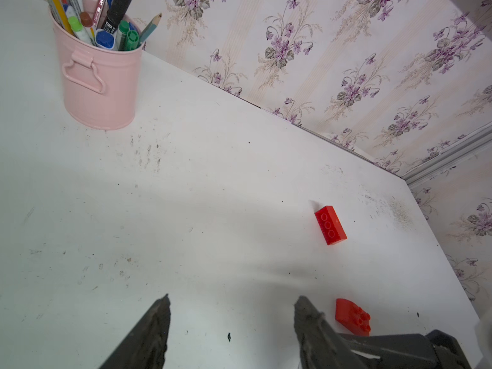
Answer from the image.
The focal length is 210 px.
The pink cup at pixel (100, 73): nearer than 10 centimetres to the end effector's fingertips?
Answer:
no
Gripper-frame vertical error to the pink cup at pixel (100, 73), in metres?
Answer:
up: 0.087 metres
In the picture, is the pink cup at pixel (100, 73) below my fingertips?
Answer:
no
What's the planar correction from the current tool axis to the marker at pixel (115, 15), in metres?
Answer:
left: 0.145 metres / up: 0.147 metres
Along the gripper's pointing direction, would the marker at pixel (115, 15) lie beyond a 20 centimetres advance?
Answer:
yes
